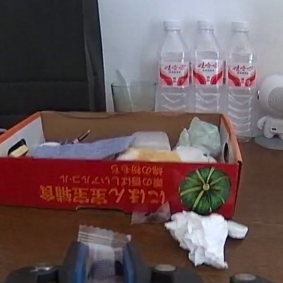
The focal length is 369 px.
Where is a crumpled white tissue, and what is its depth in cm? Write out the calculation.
Location: (198, 232)
Edges: (167, 221), (225, 248)
Apparent size = sqrt((225 - 167)^2 + (248 - 221)^2) = 64 px
Actual size ≈ 6.6 cm
Distance from the camera = focal length * actual size / apparent size = 369 * 6.6 / 64 = 38.1 cm
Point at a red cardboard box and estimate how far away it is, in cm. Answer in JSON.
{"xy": [102, 188], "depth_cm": 44.1}
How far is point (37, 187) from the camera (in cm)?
46.1
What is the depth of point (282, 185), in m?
0.49
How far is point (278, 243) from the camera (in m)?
0.36
